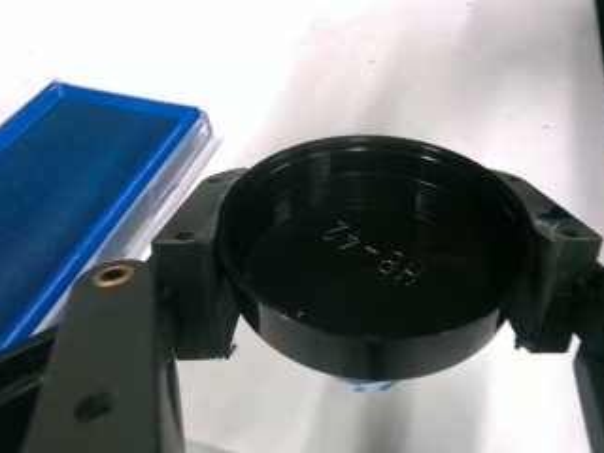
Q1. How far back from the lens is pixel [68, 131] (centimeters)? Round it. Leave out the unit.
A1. 20

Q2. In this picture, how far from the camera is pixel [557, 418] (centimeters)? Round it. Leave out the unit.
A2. 12

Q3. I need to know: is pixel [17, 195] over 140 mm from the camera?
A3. yes

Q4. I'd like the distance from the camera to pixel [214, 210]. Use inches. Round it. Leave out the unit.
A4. 3

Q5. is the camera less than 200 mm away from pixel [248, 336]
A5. yes

